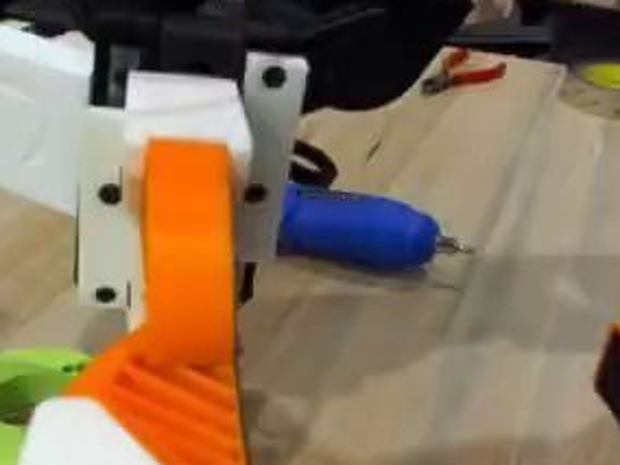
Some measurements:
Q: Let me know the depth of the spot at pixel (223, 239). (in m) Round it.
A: I'd estimate 0.17 metres.
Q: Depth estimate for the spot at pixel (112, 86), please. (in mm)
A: Maybe 238 millimetres.
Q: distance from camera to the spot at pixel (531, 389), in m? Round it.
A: Estimated at 0.44 metres.
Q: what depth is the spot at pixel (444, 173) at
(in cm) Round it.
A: It's roughly 68 centimetres from the lens.
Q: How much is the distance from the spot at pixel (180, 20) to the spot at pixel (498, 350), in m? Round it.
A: 0.31 metres or so.
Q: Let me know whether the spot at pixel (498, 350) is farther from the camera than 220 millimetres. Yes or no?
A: yes
